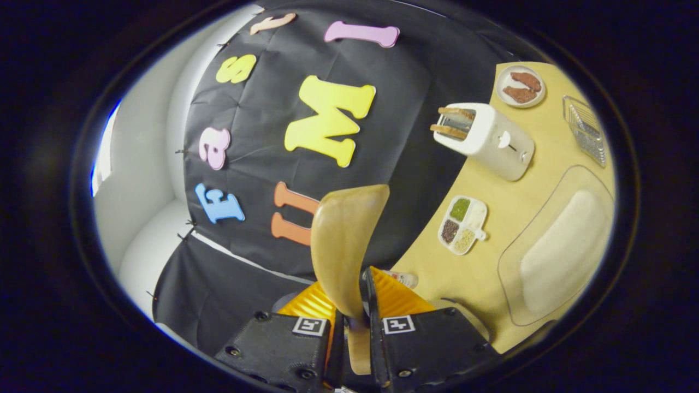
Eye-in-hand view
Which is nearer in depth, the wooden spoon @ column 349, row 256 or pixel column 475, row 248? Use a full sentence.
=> Of the wooden spoon @ column 349, row 256 and pixel column 475, row 248, the camera is closer to the wooden spoon @ column 349, row 256.
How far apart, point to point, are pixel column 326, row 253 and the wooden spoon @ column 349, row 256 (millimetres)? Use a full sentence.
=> The real-world distance between pixel column 326, row 253 and the wooden spoon @ column 349, row 256 is approximately 10 millimeters.
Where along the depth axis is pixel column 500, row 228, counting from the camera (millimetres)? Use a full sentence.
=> Looking through the camera, pixel column 500, row 228 is about 297 millimeters away.
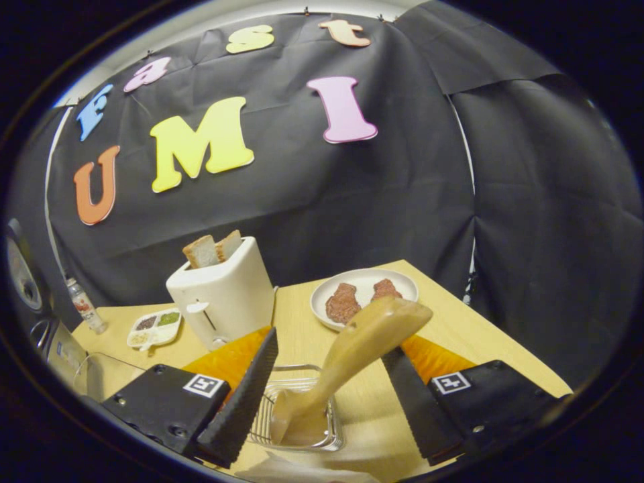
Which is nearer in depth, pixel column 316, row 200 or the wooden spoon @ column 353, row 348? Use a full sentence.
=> Of pixel column 316, row 200 and the wooden spoon @ column 353, row 348, the camera is closer to the wooden spoon @ column 353, row 348.
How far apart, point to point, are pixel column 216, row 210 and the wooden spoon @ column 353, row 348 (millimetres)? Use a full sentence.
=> The real-world distance between pixel column 216, row 210 and the wooden spoon @ column 353, row 348 is approximately 585 millimeters.
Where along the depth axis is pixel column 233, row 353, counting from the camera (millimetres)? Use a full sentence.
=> Looking through the camera, pixel column 233, row 353 is about 99 millimeters away.
